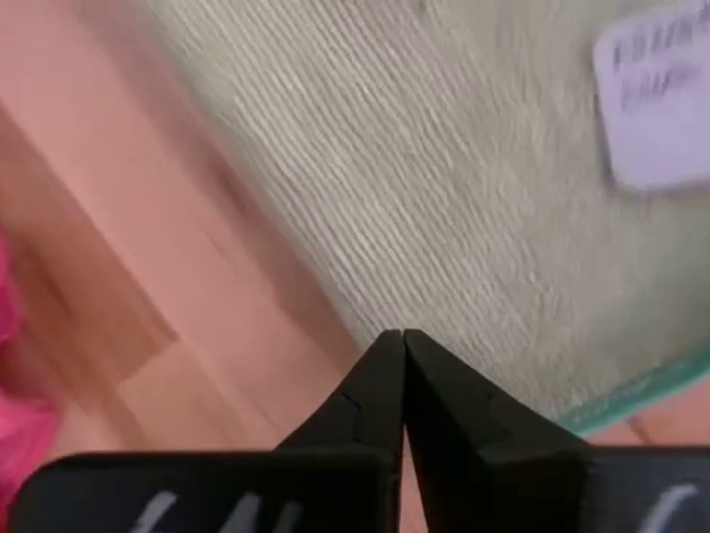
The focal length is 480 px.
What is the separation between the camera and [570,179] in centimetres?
11.4

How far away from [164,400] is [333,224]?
7.5 centimetres

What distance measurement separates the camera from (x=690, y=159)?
0.356 ft

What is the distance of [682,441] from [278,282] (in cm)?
11.4

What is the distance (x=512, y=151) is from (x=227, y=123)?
73mm

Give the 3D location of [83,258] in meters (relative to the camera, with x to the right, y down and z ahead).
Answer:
(-0.080, -0.002, 0.141)

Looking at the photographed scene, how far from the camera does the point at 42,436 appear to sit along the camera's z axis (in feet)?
0.493

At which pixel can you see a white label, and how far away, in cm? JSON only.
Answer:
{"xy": [707, 89], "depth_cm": 10.6}

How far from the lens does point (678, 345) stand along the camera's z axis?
116 millimetres

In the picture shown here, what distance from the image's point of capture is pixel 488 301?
12.2cm

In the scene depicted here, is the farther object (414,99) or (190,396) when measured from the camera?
(190,396)

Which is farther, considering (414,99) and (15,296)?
(15,296)

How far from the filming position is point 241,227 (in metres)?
0.130

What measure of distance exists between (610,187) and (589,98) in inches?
0.84

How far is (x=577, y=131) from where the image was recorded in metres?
0.112

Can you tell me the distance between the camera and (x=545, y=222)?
11.7cm

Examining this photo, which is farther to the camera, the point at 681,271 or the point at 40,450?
the point at 40,450

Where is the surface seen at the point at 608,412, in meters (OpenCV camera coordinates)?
(0.064, 0.037, 0.118)
